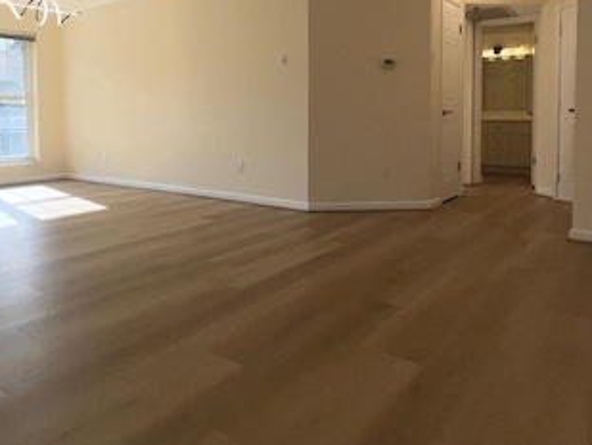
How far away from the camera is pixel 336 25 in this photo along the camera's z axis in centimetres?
487

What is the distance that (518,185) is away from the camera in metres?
7.34

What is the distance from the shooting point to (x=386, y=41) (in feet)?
16.5

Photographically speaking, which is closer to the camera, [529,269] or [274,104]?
[529,269]

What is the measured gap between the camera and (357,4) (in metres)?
4.87

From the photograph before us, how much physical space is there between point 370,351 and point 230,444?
84 cm

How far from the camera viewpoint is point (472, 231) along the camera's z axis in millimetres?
4532

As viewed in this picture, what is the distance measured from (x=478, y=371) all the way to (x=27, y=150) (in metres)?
7.20

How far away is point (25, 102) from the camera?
274 inches

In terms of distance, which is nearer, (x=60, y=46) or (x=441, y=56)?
(x=441, y=56)

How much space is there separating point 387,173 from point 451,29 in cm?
192

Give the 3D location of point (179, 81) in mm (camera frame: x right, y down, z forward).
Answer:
(-1494, -1796, 5890)

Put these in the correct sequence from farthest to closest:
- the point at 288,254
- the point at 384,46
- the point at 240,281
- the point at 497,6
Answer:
the point at 497,6 > the point at 384,46 > the point at 288,254 > the point at 240,281

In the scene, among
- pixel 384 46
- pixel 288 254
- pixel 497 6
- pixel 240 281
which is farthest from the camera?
pixel 497 6

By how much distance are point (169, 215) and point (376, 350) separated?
3.06 meters

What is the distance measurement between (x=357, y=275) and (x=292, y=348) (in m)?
1.08

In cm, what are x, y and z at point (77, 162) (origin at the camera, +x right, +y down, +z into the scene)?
(-354, -96, 736)

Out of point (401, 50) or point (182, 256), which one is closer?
point (182, 256)

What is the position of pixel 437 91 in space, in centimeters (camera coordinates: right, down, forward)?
(148, -146, 554)

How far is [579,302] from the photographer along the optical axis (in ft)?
9.80

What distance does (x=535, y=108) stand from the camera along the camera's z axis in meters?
6.75

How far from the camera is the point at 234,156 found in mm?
5642

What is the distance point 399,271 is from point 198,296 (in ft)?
4.30
